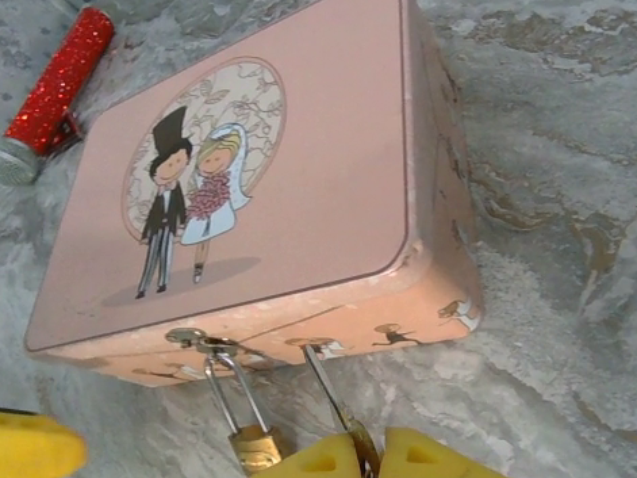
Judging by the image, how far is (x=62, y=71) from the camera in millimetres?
608

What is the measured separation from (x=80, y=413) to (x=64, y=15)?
63.7cm

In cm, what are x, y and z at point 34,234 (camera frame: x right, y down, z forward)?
(-28.5, -0.3, 55.4)

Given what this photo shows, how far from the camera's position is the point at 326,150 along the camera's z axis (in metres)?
0.219

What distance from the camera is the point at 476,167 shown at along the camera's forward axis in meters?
0.292

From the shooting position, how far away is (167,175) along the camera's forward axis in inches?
11.37

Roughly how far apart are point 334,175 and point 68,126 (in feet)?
1.606

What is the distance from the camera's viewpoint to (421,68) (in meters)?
0.232

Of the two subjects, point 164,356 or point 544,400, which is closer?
point 544,400

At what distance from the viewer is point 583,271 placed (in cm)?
23.3

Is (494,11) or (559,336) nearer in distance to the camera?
(559,336)

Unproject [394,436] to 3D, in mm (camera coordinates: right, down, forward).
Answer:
(13, 33, 86)

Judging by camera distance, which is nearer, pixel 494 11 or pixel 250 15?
pixel 494 11

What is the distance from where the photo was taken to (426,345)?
0.858 feet

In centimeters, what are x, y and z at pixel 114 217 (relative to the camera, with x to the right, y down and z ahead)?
(-11.3, -1.2, 30.5)

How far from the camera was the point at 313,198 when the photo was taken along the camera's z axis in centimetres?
21.3

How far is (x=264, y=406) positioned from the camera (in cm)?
30.1

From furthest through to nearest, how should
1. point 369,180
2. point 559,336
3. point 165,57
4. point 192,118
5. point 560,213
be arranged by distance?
point 165,57
point 192,118
point 560,213
point 559,336
point 369,180

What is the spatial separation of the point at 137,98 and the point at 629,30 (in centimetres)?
29.5

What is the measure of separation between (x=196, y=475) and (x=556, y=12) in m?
0.345

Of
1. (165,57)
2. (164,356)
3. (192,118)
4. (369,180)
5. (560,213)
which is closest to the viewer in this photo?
(369,180)

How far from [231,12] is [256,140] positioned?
330 millimetres

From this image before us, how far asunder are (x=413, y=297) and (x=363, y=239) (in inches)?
1.18
